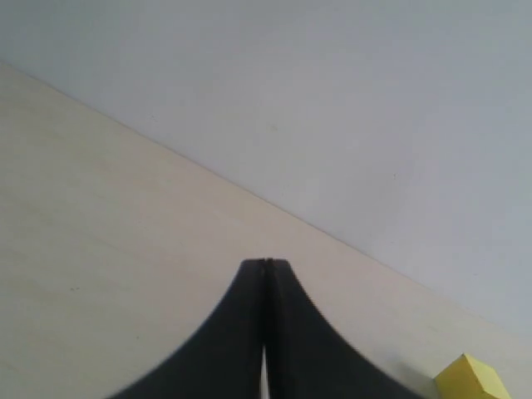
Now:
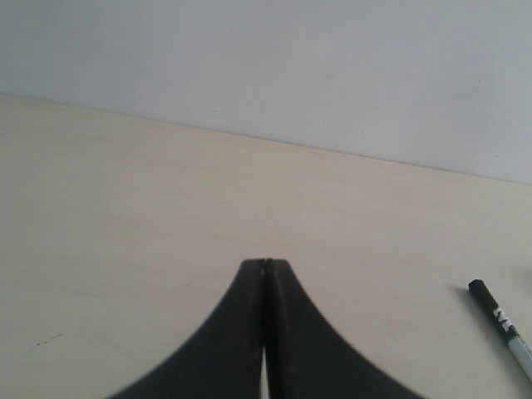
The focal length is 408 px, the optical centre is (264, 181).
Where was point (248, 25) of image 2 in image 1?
[214, 54]
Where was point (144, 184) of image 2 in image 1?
[57, 170]
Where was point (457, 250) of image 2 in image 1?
[338, 320]
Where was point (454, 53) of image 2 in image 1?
[381, 145]
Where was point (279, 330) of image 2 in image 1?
on the gripper
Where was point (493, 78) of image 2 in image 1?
[406, 177]
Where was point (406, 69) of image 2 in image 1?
[340, 144]
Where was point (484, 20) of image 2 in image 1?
[412, 126]
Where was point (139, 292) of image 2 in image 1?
[18, 286]
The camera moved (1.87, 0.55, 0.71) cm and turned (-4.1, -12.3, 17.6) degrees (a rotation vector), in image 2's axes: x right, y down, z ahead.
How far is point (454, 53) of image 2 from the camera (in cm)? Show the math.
In image 1: (381, 145)
Lens distortion: small
Corrected for the turn = (381, 145) rotated by (4.1, 12.3, -17.6) degrees = (461, 60)
Shift in x = 461 − 454 = 7 px, too small to triangulate
Estimated depth ≈ 63.6 cm
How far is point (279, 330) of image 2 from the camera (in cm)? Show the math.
In image 1: it moves with the camera, so can't triangulate
Estimated depth ≈ 8.0 cm
